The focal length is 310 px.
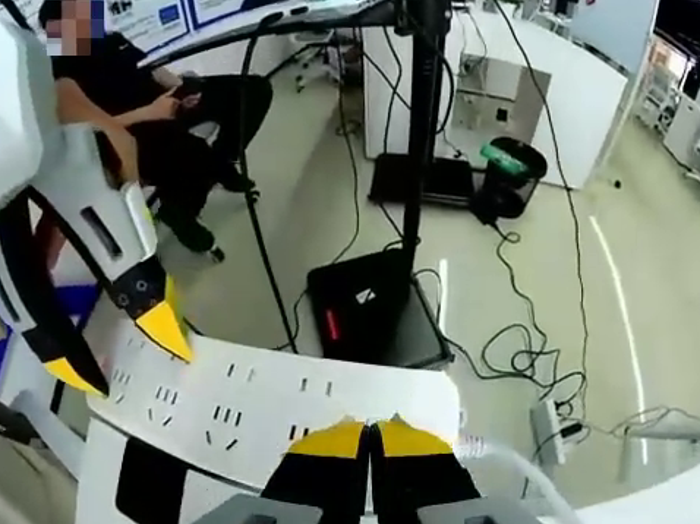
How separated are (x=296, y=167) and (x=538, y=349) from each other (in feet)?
4.628

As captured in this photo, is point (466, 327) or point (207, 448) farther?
point (466, 327)

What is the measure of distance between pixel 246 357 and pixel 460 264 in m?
1.068

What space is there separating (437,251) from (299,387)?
1085mm

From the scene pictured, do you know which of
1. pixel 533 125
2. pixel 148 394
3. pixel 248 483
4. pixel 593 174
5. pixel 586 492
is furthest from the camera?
pixel 593 174

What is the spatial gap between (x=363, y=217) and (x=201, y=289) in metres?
0.745

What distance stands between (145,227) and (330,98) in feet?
7.863

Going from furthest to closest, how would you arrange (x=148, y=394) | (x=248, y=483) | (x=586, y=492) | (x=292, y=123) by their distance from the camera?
(x=292, y=123)
(x=586, y=492)
(x=148, y=394)
(x=248, y=483)

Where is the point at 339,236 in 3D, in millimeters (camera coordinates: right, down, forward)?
(-45, -104, 1248)

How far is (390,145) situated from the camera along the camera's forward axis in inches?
58.21

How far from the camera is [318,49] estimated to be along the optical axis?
9.570 ft

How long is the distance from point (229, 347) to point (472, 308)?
969 millimetres

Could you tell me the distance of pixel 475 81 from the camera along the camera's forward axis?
206.3cm

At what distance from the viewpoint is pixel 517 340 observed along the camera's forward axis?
0.893 metres

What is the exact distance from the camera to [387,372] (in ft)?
0.473

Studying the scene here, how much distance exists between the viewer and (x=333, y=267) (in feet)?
3.493

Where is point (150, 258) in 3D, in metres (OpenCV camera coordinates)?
(-0.088, -0.003, 0.115)

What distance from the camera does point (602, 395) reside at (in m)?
0.713

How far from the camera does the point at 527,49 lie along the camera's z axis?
2.933 ft

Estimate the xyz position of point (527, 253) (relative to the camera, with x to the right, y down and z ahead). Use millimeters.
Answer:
(725, -43, 1113)

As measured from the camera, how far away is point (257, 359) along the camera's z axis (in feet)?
0.500

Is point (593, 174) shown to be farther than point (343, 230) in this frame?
Yes
